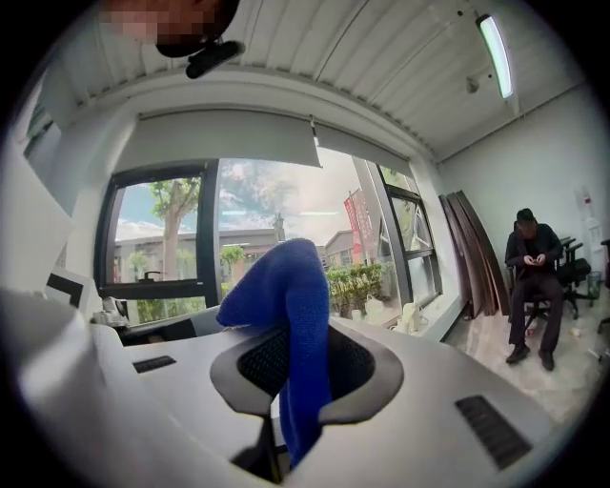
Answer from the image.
**Tell me: the surface at 356,161 or the surface at 255,246, which is nearer the camera?**
Weighing the surface at 356,161 against the surface at 255,246 for camera distance, the nearer is the surface at 255,246.

**Distance of the surface at 385,147 from the lens?**
The image puts the surface at 385,147 at a depth of 1.610m.

**Distance from the surface at 204,174 to the surface at 234,256?**
Measured in 3D, the distance from the surface at 234,256 to the surface at 204,174 is 0.598m.

**depth from camera for the surface at 204,174**
The surface at 204,174 lies at roughly 0.787m from the camera.

**Depth to the surface at 234,256, please.**
Along the camera's viewing axis, the surface at 234,256 is 0.853m out.

**What's the depth to the surface at 434,251?**
The distance between the camera and the surface at 434,251 comes out to 1.680m.

**Please give distance of the surface at 385,147 from the surface at 356,161.**
The distance from the surface at 385,147 to the surface at 356,161 is 0.623m.

